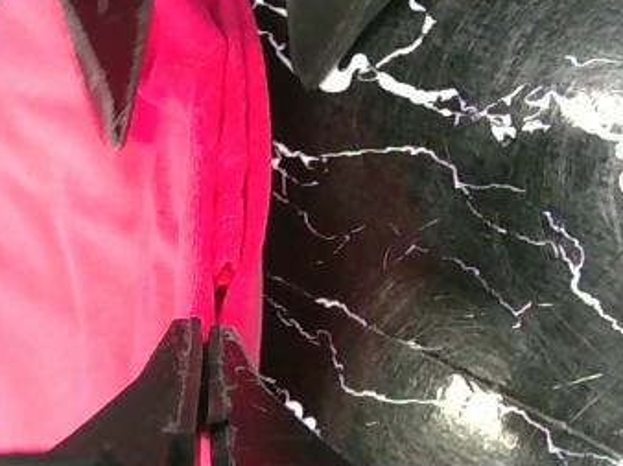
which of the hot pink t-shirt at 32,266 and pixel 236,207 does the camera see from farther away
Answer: hot pink t-shirt at 32,266
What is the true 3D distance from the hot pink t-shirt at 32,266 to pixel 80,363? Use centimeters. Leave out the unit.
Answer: 4.3
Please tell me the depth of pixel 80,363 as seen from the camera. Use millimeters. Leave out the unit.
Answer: 257
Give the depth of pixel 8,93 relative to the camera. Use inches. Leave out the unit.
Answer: 10.4
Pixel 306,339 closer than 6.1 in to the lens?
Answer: No.
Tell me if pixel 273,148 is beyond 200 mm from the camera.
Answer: Yes.
